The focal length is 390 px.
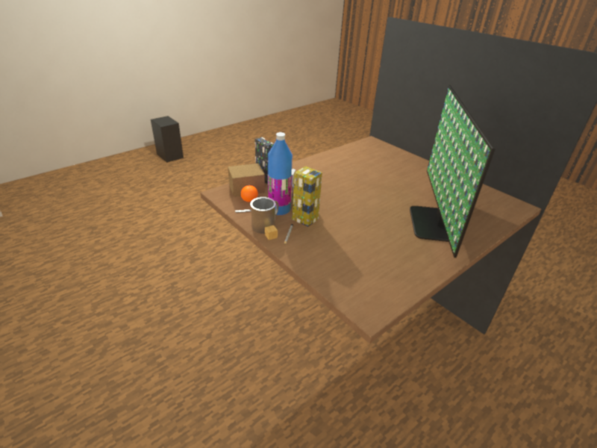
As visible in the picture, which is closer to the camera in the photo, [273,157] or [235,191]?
[273,157]

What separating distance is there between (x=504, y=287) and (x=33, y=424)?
7.101 feet

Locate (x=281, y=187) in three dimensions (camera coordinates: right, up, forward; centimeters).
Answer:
(-6.2, 13.6, 143.4)

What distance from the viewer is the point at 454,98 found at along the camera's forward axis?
1.383 metres

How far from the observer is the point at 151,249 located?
2.538m

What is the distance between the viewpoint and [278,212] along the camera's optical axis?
58.96 inches

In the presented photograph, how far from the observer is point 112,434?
157.1 cm

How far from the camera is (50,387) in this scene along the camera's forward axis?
67.90 inches

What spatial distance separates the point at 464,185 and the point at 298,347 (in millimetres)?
1180

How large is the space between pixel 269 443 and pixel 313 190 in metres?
1.039

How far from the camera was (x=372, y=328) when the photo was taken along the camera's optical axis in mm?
1066

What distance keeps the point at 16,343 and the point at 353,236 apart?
1743 millimetres

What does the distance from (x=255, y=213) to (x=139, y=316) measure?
1.132 m

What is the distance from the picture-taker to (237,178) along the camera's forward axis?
1.560 m

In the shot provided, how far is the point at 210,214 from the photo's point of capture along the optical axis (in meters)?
2.891

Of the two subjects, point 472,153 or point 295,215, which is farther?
point 295,215

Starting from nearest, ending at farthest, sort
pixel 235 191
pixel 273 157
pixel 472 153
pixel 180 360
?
pixel 472 153 → pixel 273 157 → pixel 235 191 → pixel 180 360

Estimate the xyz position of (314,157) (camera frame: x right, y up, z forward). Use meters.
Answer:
(0.080, 0.334, 1.942)

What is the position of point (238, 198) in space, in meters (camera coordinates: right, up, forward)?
(-0.246, 0.102, 1.589)

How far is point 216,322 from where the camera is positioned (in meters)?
2.061

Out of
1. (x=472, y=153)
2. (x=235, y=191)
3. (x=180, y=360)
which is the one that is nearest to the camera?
(x=472, y=153)

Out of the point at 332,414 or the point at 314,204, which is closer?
the point at 314,204

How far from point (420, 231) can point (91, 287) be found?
185.4 cm
